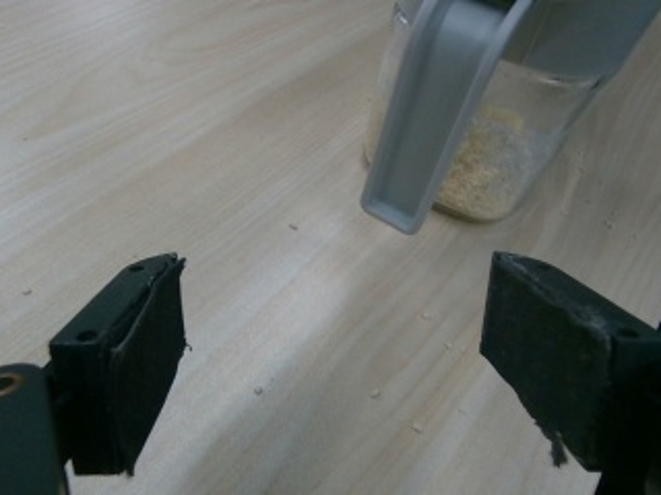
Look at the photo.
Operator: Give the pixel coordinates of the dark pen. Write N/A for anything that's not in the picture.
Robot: N/A
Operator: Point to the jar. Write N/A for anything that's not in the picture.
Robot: (507, 155)
